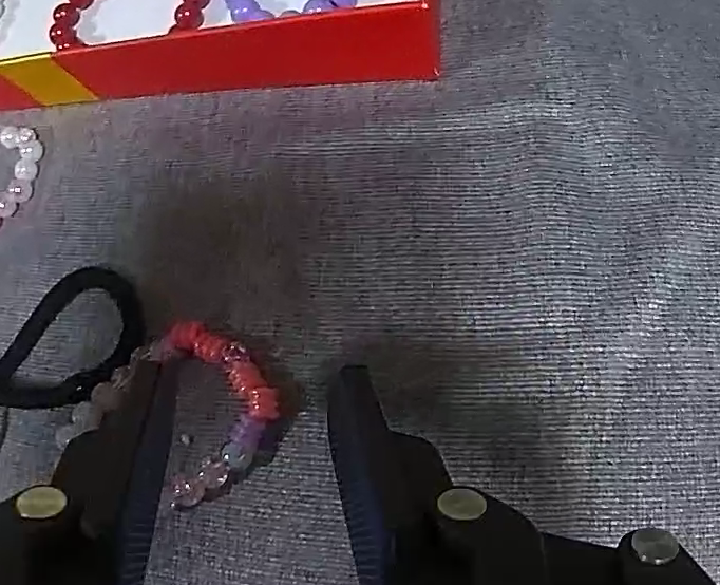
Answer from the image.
Distance (the surface at (572, 80), the grey bedcover seen at (656, 99)) ... 2.4 cm
the red box seen at (233, 73) depth (from camera) ... 17.6 cm
d(the red box seen at (233, 73), the surface at (272, 52)) ... 1.6 cm
